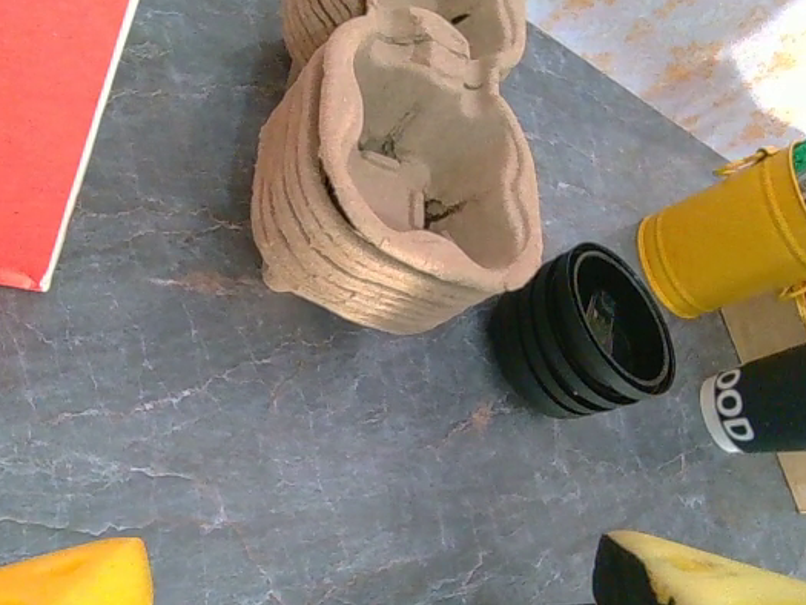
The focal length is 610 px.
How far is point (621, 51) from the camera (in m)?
0.551
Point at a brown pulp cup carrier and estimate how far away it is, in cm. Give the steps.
Position in the image: (396, 198)
Endpoints: (377, 10), (405, 332)
Apparent size = sqrt((405 - 377)^2 + (332 - 10)^2) = 323 px
Real size: about 13.2 cm
Distance = focal length * real size / apparent size = 610 * 13.2 / 323 = 24.9 cm
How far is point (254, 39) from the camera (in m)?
0.323
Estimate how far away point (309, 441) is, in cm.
27.3
